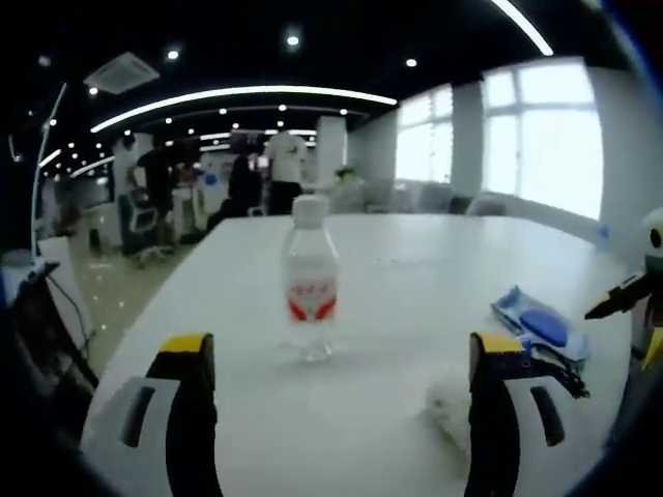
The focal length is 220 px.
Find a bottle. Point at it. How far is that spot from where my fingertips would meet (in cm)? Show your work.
Where the fingertips would meet: at (336, 328), depth: about 12.4 cm
Bottle: at (309, 253), depth: about 18.8 cm
Ahead = object depth - fingertip depth = 18.8 - 12.4 = 6.4 cm
Right of the fingertips: about -2.4 cm
Down from the fingertips: about -4.2 cm
Distance = sqrt(ahead^2 + right^2 + down^2) = sqrt(6.4^2 + (-2.4)^2 + (-4.2)^2) = 8.0 cm
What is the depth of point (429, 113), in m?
3.21
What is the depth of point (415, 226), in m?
0.89
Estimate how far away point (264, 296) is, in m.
0.34
